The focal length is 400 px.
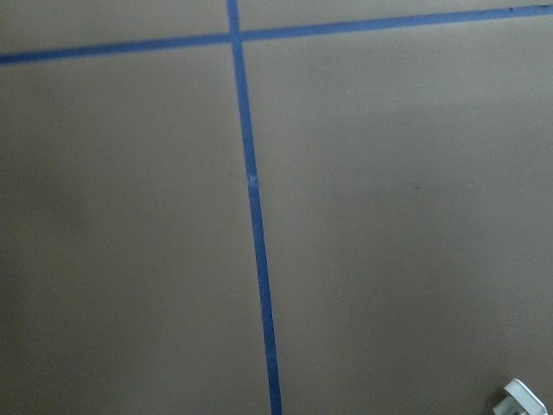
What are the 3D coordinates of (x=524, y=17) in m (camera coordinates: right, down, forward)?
(0.235, -0.183, 0.379)

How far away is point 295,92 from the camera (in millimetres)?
371

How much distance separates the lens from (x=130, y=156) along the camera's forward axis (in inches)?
14.37

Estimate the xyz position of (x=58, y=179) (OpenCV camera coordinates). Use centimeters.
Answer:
(-19.7, -2.8, 36.2)

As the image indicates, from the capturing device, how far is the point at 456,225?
37.8 cm

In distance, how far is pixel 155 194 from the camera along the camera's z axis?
0.366 meters

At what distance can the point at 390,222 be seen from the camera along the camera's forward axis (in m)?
0.375

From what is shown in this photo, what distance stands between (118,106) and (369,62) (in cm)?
23.4

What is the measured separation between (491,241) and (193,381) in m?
0.307

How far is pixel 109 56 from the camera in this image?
36.4 cm

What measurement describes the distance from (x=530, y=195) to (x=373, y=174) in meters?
0.152

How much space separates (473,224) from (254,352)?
237mm

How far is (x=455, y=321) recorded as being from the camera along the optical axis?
0.378m

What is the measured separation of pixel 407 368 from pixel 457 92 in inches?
10.35

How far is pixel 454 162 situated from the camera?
0.378 m

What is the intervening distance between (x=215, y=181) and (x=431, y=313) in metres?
0.236

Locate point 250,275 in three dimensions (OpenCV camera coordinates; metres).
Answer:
(-0.025, 0.060, 0.370)

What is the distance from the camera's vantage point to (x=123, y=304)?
0.365 m
